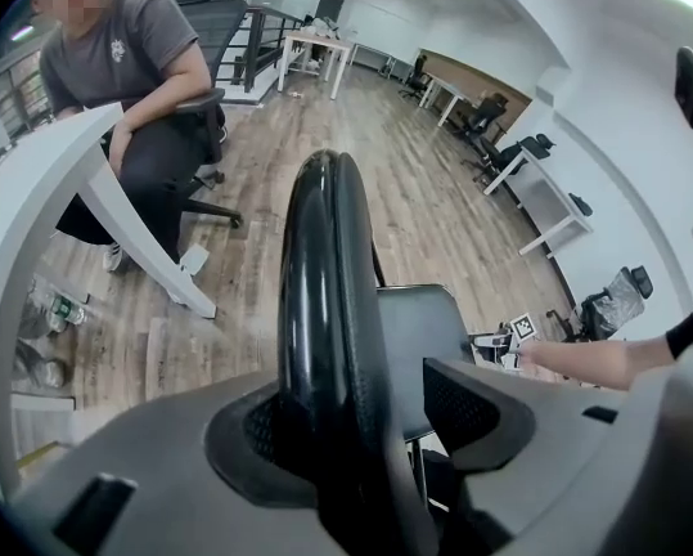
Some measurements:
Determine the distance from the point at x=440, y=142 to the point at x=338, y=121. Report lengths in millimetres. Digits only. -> 1698
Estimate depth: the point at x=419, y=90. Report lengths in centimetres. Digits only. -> 332
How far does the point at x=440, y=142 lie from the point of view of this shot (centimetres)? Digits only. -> 235
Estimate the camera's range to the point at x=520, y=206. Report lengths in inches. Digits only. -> 85
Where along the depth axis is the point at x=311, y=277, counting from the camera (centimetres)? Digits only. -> 8
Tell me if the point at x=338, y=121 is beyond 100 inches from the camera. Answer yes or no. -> no
